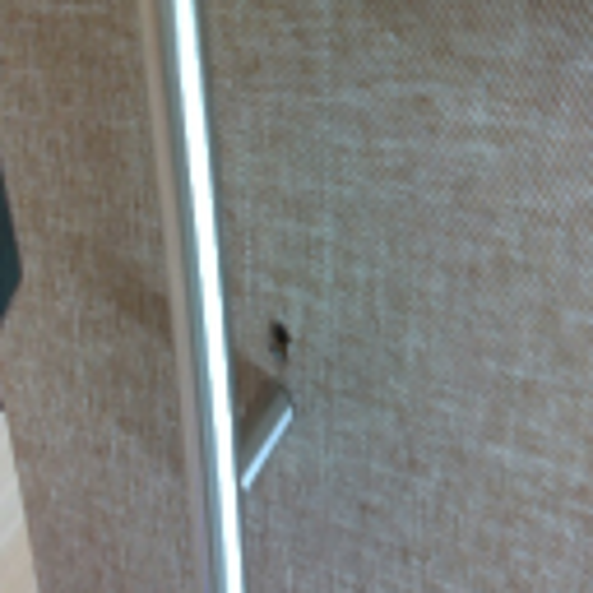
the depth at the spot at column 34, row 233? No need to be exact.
7 inches
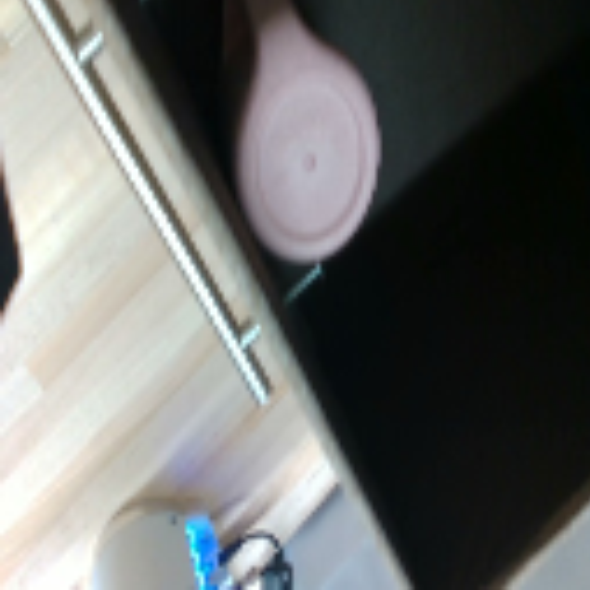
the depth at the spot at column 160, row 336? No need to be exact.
26 inches
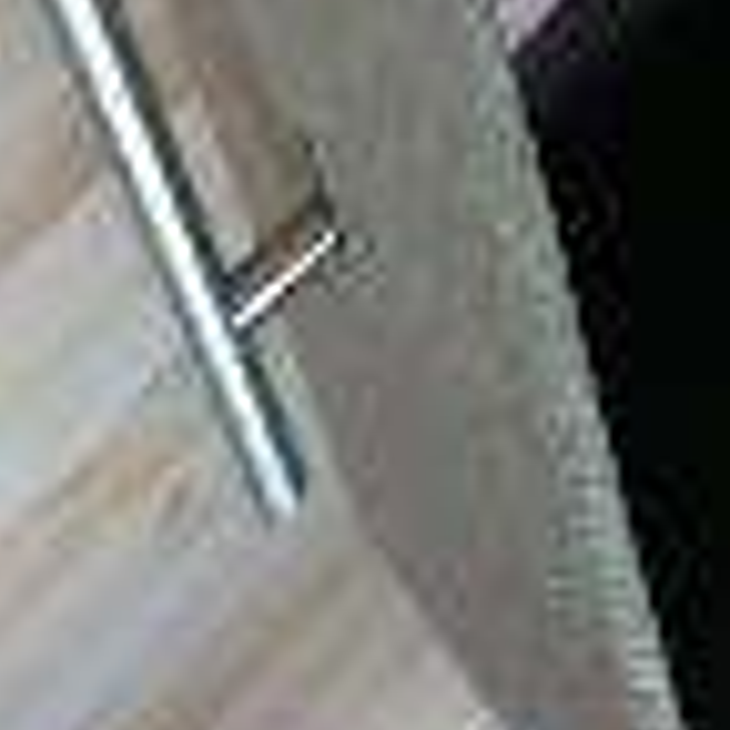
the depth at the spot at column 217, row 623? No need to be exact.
25 inches
